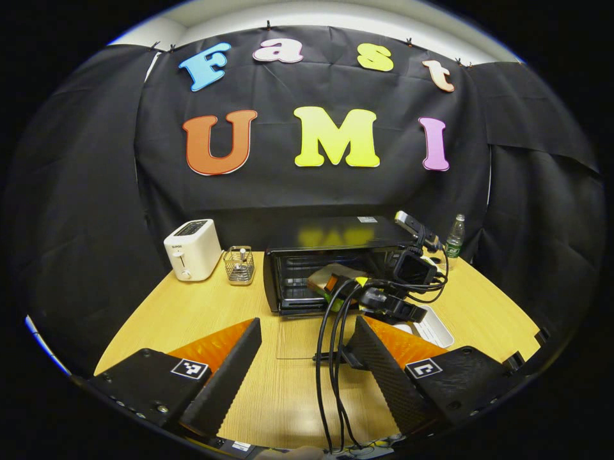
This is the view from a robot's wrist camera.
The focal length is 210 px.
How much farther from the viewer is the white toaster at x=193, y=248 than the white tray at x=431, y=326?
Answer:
Depth difference is 16.4 centimetres.
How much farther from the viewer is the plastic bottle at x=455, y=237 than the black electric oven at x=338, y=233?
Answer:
Depth difference is 7.3 centimetres.
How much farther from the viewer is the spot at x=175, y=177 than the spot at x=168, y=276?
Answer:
Depth difference is 12.0 centimetres.
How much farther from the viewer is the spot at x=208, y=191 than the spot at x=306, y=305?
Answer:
Depth difference is 27.9 centimetres.
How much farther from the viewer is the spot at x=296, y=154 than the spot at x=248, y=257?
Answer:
Depth difference is 14.9 centimetres.
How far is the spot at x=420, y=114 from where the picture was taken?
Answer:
The camera is 63.4 centimetres from the spot at x=420, y=114.
